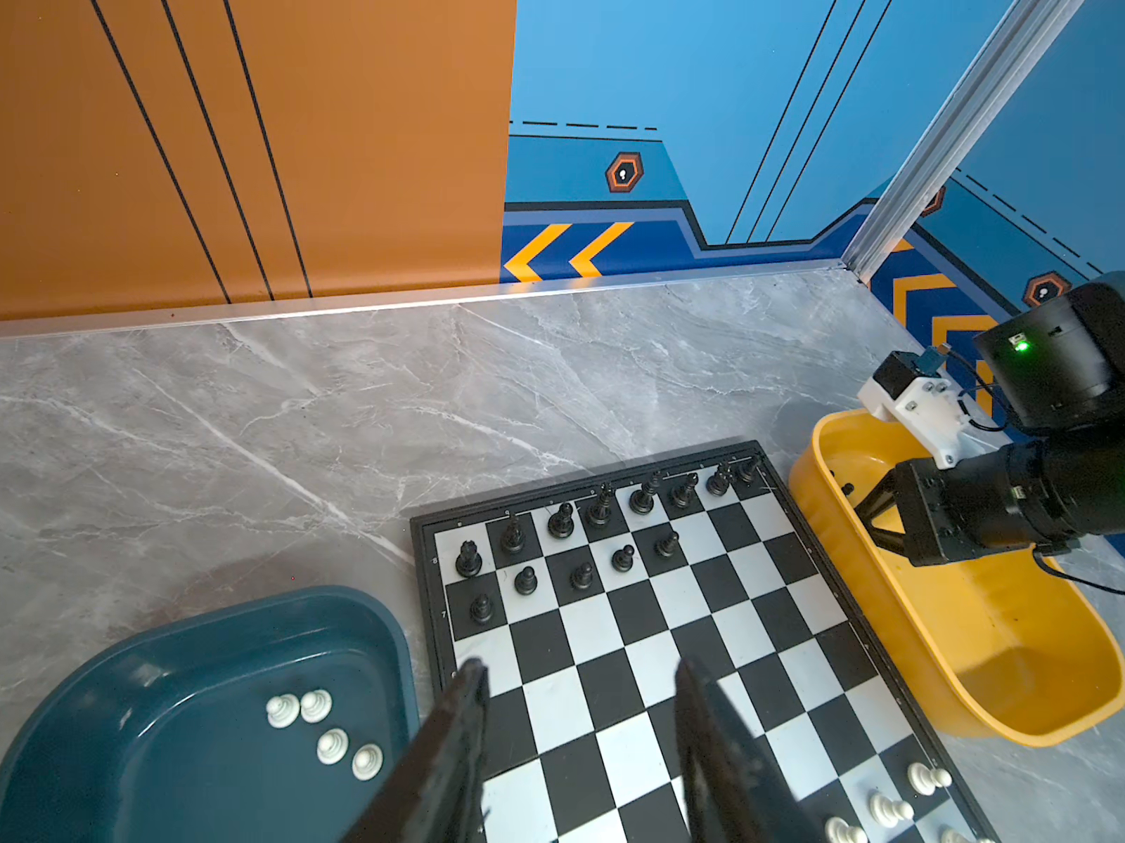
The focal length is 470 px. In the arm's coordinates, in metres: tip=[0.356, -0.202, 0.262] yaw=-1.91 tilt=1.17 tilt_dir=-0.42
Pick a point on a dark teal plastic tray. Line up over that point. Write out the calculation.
Dark teal plastic tray: at (147, 753)
Where the gripper would land: (491, 788)
Gap right in the image ≈ -0.186 m
Gap up in the image ≈ 0.013 m
Image right, in the arm's axes = (cos(yaw), sin(yaw)) = (cos(-1.91), sin(-1.91)) = (-0.333, -0.943)
Image up, in the arm's axes = (-sin(yaw), cos(yaw)) = (0.943, -0.333)
Move = gap right · image right + gap up · image up = -0.186 · (-0.333, -0.943) + 0.013 · (0.943, -0.333) = (0.074, 0.171) m
New position = tip + move = (0.356, -0.202) + (0.074, 0.171) = (0.430, -0.031) m
Length of the move = √(0.074² + 0.171²) = 0.186 m
Lined up before the move (within 0.02 m)? 0.186 ≥ 0.02, so no
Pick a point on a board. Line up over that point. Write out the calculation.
Board: at (747, 604)
Where the gripper would land: (491, 788)
Gap right in the image ≈ 0.177 m
Gap up in the image ≈ 0.104 m
Image right, in the arm's axes = (cos(yaw), sin(yaw)) = (cos(-1.91), sin(-1.91)) = (-0.333, -0.943)
Image up, in the arm's axes = (-sin(yaw), cos(yaw)) = (0.943, -0.333)
Move = gap right · image right + gap up · image up = 0.177 · (-0.333, -0.943) + 0.104 · (0.943, -0.333) = (0.039, -0.202) m
New position = tip + move = (0.356, -0.202) + (0.039, -0.202) = (0.395, -0.404) m
Length of the move = √(0.039² + (-0.202)²) = 0.206 m
Lined up before the move (within 0.02 m)? 0.206 ≥ 0.02, so no
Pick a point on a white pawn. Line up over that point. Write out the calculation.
White pawn: at (925, 777)
Where the gripper would land: (491, 788)
Gap right in the image ≈ 0.274 m
Gap up in the image ≈ 0.005 m
Image right, in the arm's axes = (cos(yaw), sin(yaw)) = (cos(-1.91), sin(-1.91)) = (-0.333, -0.943)
Image up, in the arm's axes = (-sin(yaw), cos(yaw)) = (0.943, -0.333)
Move = gap right · image right + gap up · image up = 0.274 · (-0.333, -0.943) + 0.005 · (0.943, -0.333) = (-0.087, -0.260) m
New position = tip + move = (0.356, -0.202) + (-0.087, -0.260) = (0.269, -0.462) m
Length of the move = √((-0.087)² + (-0.260)²) = 0.274 m
Lined up before the move (within 0.02 m)? 0.274 ≥ 0.02, so no
